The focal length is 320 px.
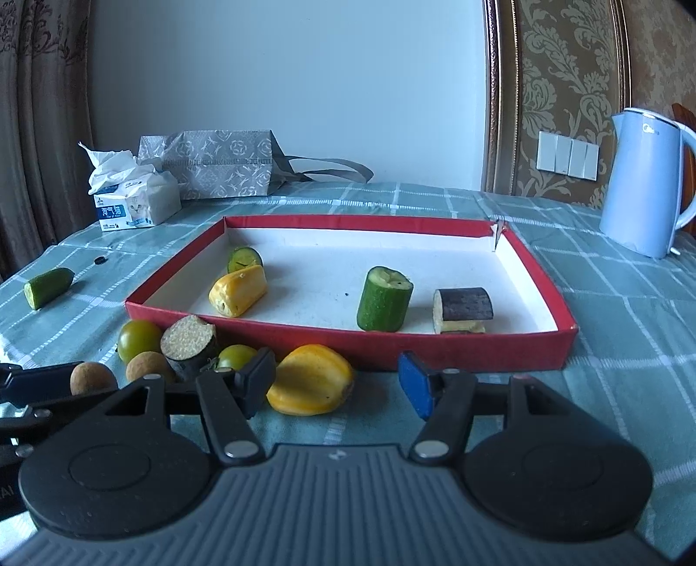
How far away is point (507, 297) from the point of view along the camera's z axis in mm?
256

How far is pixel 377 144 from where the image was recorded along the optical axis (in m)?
0.741

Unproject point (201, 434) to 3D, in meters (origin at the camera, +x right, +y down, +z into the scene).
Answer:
(-0.066, 0.077, 0.136)

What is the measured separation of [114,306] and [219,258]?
0.125 meters

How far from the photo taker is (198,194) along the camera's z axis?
21.13 inches

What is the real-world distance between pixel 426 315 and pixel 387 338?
3.09 inches

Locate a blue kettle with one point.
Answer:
[644,183]

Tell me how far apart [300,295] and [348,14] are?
72.9cm

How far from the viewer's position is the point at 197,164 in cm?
53.4

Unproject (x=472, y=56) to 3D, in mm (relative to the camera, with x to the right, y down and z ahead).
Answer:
(321, -517, 585)

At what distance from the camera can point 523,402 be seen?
6.8 cm

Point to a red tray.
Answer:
[457,348]

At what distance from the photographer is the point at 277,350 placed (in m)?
0.188

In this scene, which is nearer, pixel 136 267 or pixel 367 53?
pixel 136 267

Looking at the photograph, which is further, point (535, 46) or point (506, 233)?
point (535, 46)

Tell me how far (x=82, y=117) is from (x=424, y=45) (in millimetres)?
1123

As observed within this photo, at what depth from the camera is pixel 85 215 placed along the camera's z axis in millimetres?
854

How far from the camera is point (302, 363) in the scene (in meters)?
0.163

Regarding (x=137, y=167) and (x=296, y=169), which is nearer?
(x=137, y=167)
